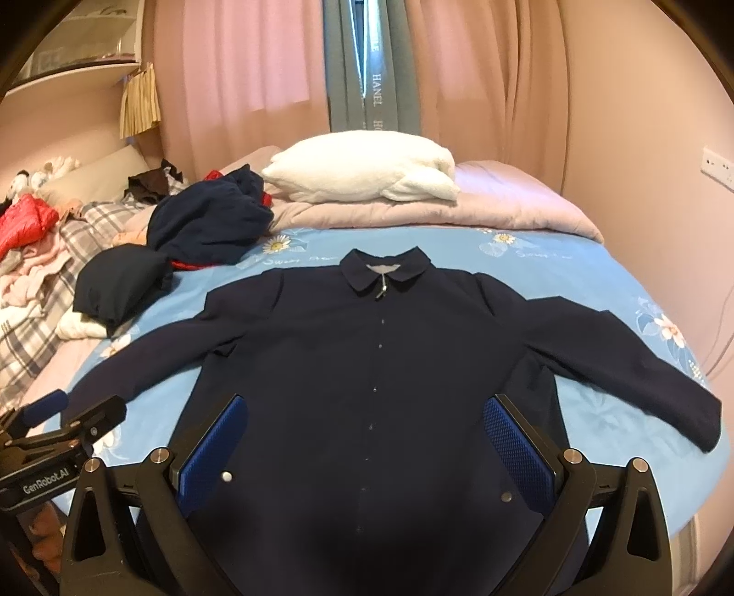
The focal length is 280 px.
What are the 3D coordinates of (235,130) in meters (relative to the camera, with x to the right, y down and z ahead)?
(-0.697, -0.980, 1.155)

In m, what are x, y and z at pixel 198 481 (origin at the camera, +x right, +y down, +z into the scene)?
(-0.053, 0.052, 0.066)

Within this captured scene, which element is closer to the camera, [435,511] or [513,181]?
[435,511]

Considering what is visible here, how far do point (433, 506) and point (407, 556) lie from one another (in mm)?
57

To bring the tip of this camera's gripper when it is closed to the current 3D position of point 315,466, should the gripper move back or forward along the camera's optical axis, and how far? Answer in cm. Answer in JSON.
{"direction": "forward", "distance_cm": 13.5}

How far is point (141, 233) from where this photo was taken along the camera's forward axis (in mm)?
681

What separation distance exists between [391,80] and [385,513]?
59.39 inches

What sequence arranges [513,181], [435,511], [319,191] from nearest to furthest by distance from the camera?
1. [435,511]
2. [319,191]
3. [513,181]

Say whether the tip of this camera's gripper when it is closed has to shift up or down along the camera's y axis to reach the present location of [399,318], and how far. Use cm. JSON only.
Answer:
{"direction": "up", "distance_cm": 3.0}

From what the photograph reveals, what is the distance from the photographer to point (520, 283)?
0.51m

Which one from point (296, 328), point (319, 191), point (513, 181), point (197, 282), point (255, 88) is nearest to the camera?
point (296, 328)

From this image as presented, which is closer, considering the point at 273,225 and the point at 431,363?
the point at 431,363

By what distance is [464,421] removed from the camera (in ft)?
0.95

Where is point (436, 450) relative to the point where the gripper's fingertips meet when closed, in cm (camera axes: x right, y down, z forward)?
(7.3, 10.7, 13.9)

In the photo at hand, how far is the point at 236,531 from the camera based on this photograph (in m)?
0.20

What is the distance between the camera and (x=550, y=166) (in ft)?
3.84

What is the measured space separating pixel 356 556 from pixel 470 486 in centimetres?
13.0

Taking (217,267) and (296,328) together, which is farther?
(217,267)

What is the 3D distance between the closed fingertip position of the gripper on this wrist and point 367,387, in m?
0.22

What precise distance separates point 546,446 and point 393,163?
0.73 m

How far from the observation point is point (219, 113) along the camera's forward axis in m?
1.07

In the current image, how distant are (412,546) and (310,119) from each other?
1549 millimetres

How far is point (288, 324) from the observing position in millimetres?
437

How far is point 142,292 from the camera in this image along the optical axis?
490mm

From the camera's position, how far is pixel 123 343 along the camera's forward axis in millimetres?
439

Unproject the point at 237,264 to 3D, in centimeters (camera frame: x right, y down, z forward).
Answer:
(-32.2, -12.6, 65.2)

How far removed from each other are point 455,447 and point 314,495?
0.15 metres
